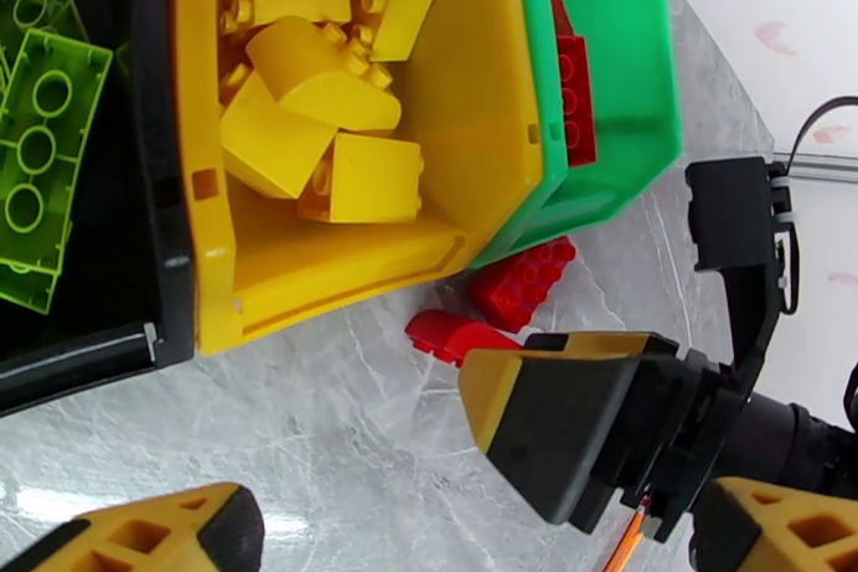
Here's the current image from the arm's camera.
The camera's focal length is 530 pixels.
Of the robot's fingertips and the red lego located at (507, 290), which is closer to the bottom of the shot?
The robot's fingertips
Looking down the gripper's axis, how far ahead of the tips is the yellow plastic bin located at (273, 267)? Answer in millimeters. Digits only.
86
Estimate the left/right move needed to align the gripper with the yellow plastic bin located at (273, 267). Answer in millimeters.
71 to the left
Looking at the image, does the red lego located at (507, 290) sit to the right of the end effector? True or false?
True
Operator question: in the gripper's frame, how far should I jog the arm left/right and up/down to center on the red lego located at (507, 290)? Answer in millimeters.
12 to the right, 52 down
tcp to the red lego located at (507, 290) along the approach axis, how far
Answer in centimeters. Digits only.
17.1
